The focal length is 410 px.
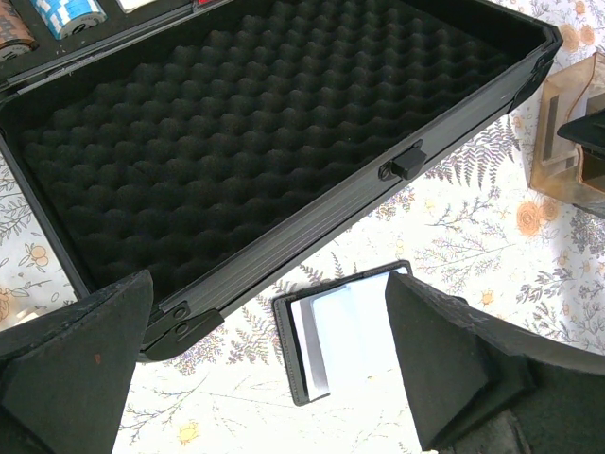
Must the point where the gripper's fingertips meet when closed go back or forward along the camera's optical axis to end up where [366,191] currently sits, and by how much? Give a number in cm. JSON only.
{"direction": "forward", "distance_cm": 6.7}

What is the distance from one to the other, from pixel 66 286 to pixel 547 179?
0.528 m

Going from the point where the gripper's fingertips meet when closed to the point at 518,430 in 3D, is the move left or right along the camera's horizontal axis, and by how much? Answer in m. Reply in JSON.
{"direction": "right", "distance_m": 0.049}

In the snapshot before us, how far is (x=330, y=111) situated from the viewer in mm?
268

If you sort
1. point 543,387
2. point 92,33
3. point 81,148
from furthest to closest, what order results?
point 92,33
point 81,148
point 543,387

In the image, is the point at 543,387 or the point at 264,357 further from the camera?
the point at 264,357

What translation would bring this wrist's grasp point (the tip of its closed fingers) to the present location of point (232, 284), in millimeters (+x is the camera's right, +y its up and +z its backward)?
(-20, -6, -33)

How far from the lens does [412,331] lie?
0.124 m

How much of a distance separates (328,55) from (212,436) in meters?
0.329

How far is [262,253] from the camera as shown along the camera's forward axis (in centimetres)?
18.3

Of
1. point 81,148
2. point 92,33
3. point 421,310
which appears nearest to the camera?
point 421,310

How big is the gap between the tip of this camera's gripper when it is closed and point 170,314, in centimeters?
4.7

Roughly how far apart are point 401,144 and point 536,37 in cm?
14.9

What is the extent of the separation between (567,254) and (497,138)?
0.183 meters

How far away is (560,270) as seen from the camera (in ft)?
1.760

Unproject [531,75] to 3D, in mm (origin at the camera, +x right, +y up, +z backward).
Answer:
(150, 100, -276)

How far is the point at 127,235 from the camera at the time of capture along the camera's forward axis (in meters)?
0.212

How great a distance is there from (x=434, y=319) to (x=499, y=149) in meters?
0.464

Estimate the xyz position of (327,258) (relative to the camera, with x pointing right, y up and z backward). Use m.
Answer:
(0.024, -0.031, -0.403)

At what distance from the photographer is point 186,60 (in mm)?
303

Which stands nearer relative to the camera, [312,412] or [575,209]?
[312,412]

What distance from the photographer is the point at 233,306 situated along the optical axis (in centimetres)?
19.6

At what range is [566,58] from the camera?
569 millimetres

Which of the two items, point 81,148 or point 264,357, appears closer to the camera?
point 81,148

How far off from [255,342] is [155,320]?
220 millimetres

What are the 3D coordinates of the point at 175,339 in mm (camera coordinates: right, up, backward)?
(-56, -50, -176)

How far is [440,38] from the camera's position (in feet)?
1.031
